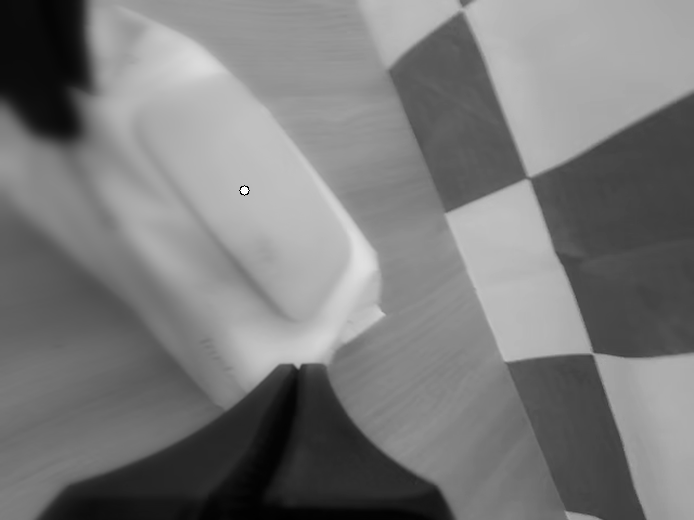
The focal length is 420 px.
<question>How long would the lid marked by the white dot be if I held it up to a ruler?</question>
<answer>11.6 cm</answer>
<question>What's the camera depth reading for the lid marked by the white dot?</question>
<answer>19.4 cm</answer>
